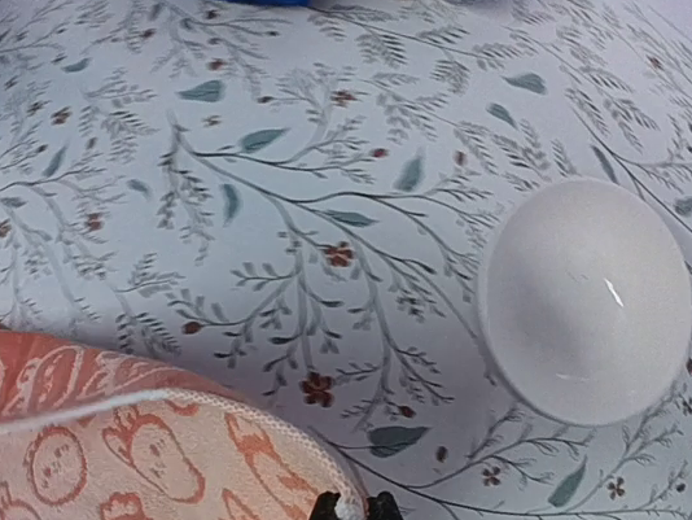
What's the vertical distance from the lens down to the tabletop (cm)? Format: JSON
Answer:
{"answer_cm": 23.9}
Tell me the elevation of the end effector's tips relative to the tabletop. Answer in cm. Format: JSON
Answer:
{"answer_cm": 13.7}
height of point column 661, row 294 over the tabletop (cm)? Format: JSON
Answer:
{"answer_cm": 5.3}
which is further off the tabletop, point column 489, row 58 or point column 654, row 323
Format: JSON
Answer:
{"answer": "point column 654, row 323"}
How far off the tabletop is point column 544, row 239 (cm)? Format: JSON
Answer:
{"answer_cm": 3.8}
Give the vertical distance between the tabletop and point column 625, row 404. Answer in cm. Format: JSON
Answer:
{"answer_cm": 6.1}
